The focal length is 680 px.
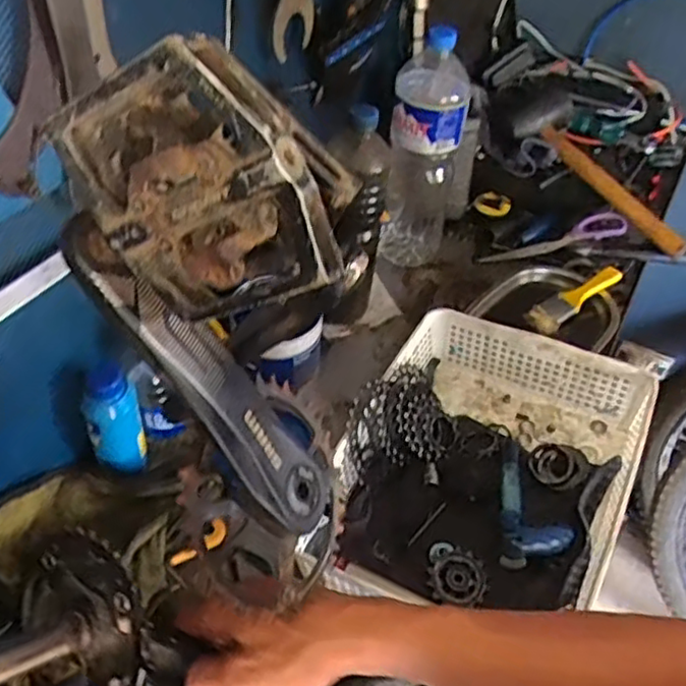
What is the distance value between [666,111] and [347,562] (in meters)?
0.914

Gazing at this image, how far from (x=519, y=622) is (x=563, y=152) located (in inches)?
30.43

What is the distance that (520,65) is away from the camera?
114.0 cm

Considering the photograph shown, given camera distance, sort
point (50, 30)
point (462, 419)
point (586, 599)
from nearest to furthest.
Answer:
1. point (50, 30)
2. point (586, 599)
3. point (462, 419)

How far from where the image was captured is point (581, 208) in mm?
982

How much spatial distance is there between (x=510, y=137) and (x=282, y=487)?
828 mm

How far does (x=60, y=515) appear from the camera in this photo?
62.9 centimetres

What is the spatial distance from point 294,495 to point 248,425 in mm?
56

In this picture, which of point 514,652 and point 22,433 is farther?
point 22,433

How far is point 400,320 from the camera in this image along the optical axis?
862mm

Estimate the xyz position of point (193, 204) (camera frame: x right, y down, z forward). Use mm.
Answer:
(-55, -51, 248)

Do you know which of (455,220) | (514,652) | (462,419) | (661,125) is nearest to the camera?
(514,652)

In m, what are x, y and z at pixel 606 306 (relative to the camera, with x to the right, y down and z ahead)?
(0.341, -0.047, 0.876)

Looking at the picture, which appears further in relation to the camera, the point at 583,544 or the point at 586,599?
the point at 583,544

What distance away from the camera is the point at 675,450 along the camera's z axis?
4.574 ft

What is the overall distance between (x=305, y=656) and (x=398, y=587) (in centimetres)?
21.9

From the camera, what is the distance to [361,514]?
642 millimetres

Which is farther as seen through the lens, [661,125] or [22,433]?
[661,125]

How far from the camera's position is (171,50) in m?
0.213

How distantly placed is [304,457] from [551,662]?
0.601 ft

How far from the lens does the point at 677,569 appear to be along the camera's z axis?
1.343m

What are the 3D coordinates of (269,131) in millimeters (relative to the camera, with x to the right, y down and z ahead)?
(-25, -70, 225)

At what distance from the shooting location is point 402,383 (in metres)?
0.694
